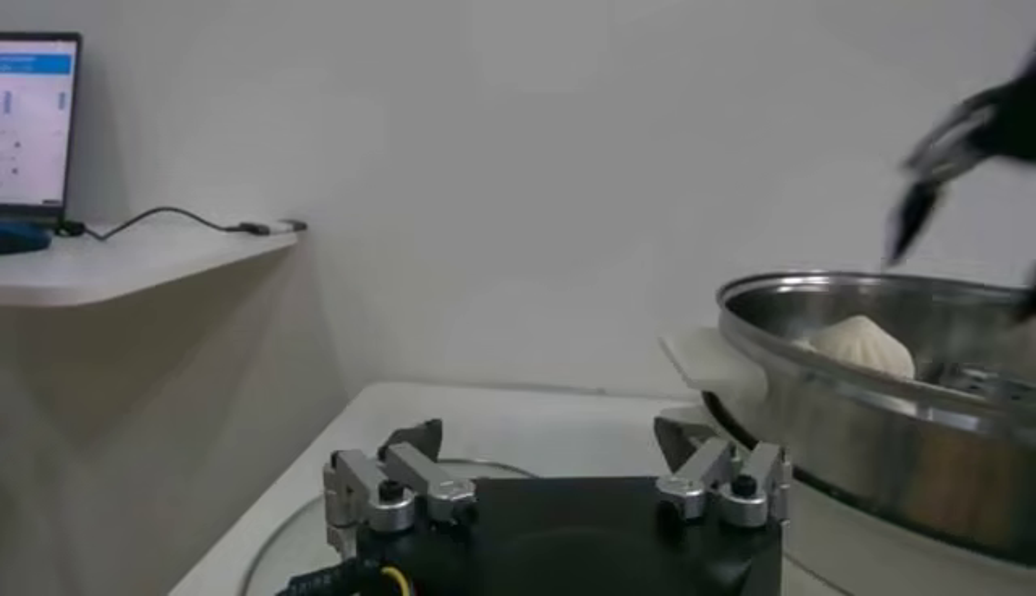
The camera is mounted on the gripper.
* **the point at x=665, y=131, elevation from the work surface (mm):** 341
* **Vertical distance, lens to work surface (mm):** 327
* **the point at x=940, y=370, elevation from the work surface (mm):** 154
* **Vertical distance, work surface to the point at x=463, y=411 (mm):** 0
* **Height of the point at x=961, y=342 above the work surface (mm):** 177
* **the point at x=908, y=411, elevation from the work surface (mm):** 214
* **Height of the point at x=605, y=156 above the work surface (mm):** 311
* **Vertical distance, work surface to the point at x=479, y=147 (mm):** 317
